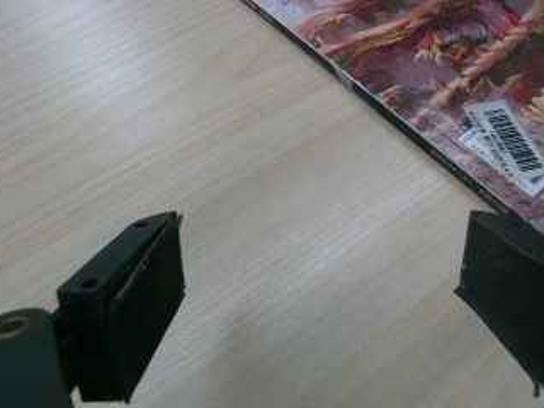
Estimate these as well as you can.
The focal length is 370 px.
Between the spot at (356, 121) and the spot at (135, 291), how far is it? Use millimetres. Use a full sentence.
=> The 3D distance between the spot at (135, 291) and the spot at (356, 121) comes to 125 mm.
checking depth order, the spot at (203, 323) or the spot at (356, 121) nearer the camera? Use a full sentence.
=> From the camera's viewpoint, the closer of the spot at (203, 323) and the spot at (356, 121) is the spot at (203, 323).
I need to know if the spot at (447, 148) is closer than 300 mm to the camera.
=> Yep.
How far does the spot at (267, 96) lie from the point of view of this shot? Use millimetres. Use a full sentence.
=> Looking through the camera, the spot at (267, 96) is about 179 mm away.
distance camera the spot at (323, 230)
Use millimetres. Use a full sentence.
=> The spot at (323, 230) lies at roughly 142 mm from the camera.
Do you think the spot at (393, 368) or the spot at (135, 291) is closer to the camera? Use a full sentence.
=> Between the spot at (393, 368) and the spot at (135, 291), the one closer to the camera is the spot at (135, 291).
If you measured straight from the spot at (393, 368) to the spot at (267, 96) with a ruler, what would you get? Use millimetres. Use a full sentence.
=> The distance of the spot at (393, 368) from the spot at (267, 96) is about 129 mm.
